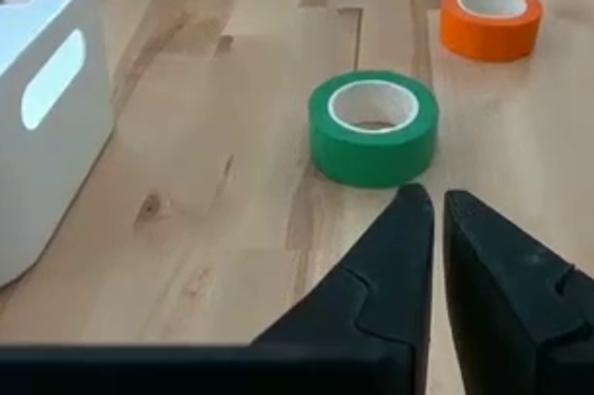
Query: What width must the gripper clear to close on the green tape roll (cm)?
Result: 5.7 centimeters
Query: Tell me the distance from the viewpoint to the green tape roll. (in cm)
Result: 31.6 centimeters
